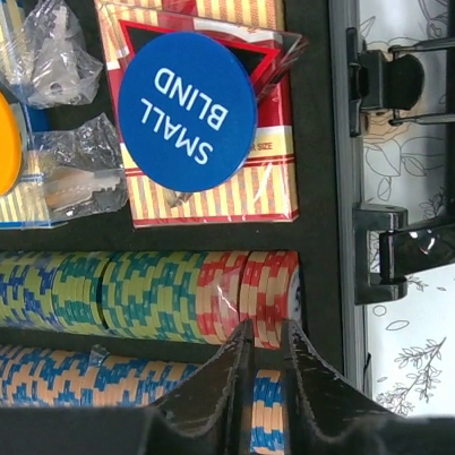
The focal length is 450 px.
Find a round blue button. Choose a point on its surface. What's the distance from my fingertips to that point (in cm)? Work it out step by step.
Where the fingertips would meet: pixel (266, 331), depth: about 14.9 cm
Round blue button: pixel (187, 101), depth: about 13.8 cm
Forward = object depth - fingertip depth = 13.8 - 14.9 = -1.1 cm
Right of the fingertips: about -2.5 cm
Down from the fingertips: about -7.3 cm
Distance = sqrt(forward^2 + right^2 + down^2) = sqrt((-1.1)^2 + (-2.5)^2 + (-7.3)^2) = 7.8 cm
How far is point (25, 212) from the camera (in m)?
0.189
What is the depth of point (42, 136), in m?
0.178
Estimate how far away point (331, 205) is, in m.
0.156
